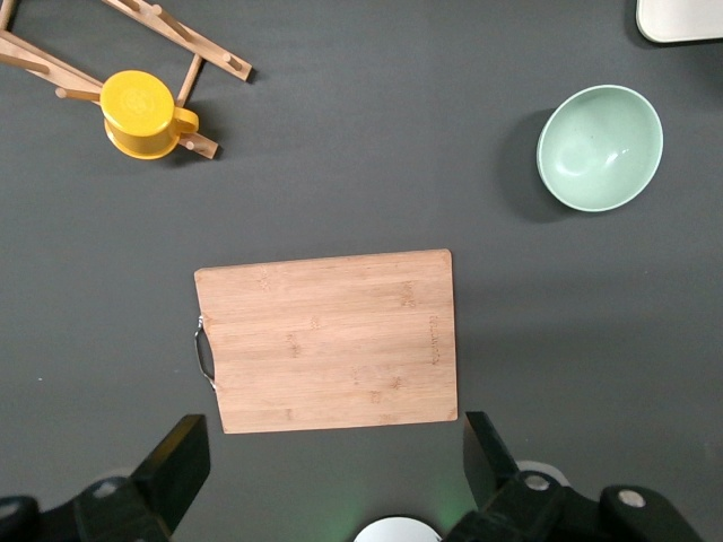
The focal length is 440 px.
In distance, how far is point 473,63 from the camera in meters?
0.509

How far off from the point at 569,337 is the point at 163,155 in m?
0.554

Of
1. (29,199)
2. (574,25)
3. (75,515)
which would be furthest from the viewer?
(29,199)

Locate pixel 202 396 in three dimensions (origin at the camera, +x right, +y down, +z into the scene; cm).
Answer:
(-22.9, 17.1, 61.5)

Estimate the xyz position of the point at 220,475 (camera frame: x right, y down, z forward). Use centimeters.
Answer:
(-21.3, 29.6, 64.4)

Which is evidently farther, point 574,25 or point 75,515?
point 574,25

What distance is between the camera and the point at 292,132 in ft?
1.745

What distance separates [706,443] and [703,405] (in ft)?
0.193

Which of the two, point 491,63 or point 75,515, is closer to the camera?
point 75,515

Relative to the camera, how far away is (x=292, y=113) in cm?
52.7

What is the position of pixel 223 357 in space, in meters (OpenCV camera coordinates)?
(-0.192, 0.110, 0.591)

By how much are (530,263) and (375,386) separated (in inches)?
10.24

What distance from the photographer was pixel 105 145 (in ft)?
1.774

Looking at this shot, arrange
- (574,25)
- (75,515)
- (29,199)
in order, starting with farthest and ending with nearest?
(29,199)
(574,25)
(75,515)

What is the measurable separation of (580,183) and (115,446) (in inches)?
28.75

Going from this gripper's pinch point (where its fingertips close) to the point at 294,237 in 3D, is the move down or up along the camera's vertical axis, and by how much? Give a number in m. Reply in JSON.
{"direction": "up", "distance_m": 0.111}

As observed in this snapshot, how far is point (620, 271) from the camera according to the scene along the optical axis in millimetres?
560

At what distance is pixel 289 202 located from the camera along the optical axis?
0.551m

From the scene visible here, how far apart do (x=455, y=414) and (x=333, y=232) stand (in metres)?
0.301

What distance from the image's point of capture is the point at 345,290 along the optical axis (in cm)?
56.2

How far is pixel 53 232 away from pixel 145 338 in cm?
18.0

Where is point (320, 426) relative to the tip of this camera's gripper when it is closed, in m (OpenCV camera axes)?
(-0.052, 0.148, 0.446)

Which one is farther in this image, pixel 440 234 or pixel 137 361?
pixel 137 361

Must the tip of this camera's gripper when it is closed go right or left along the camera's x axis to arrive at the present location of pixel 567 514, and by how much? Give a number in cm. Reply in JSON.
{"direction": "right", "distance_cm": 5.6}

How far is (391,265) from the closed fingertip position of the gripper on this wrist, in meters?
0.399

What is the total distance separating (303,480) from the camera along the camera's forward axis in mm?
641

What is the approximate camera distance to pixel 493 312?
57.6 centimetres
